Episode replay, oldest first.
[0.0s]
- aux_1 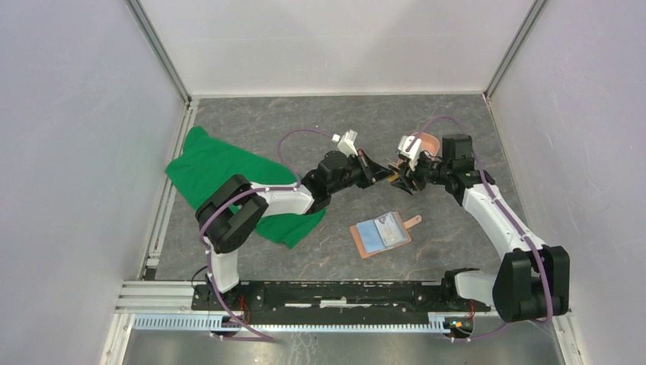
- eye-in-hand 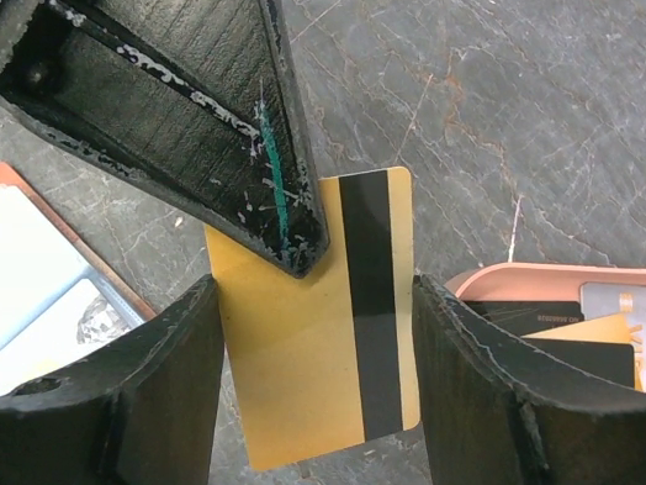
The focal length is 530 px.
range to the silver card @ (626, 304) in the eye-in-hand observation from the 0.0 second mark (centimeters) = 31
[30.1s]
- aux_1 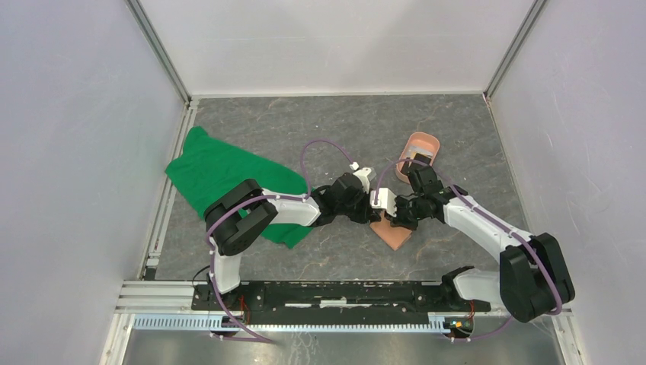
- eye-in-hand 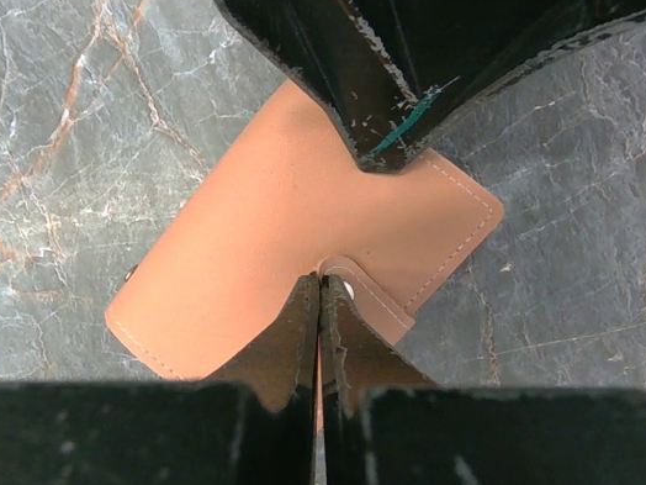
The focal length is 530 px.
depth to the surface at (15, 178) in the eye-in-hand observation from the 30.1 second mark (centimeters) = 17
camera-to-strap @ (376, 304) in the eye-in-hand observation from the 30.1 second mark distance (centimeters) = 16
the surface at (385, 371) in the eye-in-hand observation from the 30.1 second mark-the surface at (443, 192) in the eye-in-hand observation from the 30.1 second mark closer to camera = surface at (385, 371) in the eye-in-hand observation from the 30.1 second mark
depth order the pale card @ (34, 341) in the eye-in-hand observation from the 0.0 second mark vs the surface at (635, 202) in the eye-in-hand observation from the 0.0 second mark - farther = surface at (635, 202) in the eye-in-hand observation from the 0.0 second mark
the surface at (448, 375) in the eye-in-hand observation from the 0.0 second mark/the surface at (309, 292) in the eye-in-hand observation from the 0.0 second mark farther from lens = surface at (309, 292) in the eye-in-hand observation from the 0.0 second mark
